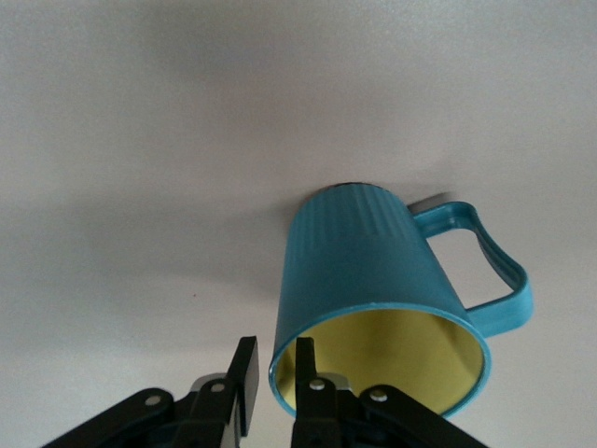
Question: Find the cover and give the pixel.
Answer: This photo doesn't show any cover.

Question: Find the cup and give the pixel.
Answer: column 373, row 299

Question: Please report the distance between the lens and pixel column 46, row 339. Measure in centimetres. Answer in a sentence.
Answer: The z-distance from the camera to pixel column 46, row 339 is 26.7 cm.

